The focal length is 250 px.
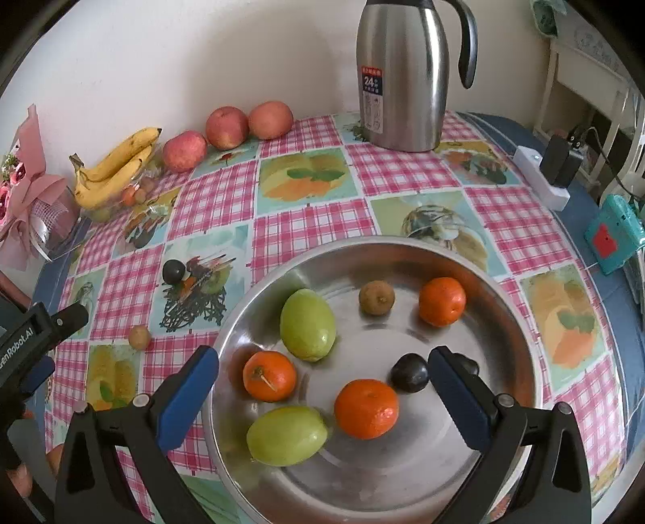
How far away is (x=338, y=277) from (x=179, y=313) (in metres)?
0.158

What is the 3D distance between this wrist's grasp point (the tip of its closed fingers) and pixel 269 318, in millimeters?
68

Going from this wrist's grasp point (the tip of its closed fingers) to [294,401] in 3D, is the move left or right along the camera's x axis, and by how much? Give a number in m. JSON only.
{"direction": "left", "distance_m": 0.021}

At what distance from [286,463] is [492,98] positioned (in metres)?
0.681

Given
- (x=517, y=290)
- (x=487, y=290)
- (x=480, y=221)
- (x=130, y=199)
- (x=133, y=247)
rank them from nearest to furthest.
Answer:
(x=487, y=290) < (x=517, y=290) < (x=480, y=221) < (x=133, y=247) < (x=130, y=199)

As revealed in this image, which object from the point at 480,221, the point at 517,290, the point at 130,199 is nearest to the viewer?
the point at 517,290

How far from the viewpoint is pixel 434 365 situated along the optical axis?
99 mm

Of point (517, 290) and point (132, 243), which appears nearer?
point (517, 290)

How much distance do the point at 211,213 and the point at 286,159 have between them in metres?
0.125

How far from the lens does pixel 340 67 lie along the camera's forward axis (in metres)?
0.313

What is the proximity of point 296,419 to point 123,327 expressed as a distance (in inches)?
9.09

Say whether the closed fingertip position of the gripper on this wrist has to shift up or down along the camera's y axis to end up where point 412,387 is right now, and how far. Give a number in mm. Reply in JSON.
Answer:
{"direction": "down", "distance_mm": 36}

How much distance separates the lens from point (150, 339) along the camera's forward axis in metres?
0.196

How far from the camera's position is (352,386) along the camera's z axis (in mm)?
139

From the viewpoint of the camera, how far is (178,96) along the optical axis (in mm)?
299

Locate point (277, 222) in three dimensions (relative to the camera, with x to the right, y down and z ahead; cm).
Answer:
(-4.6, -5.7, 25.4)

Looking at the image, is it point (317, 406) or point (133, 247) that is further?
point (133, 247)

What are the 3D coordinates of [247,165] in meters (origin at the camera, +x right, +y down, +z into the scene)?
(-0.106, -0.160, 0.318)

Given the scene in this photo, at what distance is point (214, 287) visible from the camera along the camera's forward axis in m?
0.222

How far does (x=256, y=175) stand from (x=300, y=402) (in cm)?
27.3

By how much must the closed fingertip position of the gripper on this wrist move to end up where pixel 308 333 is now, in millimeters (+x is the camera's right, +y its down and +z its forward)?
(-9, 0, 27)

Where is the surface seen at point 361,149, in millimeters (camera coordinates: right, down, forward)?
(56, -178, 310)

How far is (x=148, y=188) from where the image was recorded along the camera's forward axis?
0.329 meters

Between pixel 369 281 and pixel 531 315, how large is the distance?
16.1 centimetres

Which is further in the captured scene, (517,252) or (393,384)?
(517,252)

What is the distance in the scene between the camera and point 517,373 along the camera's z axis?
0.417ft

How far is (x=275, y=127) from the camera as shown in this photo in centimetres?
33.3
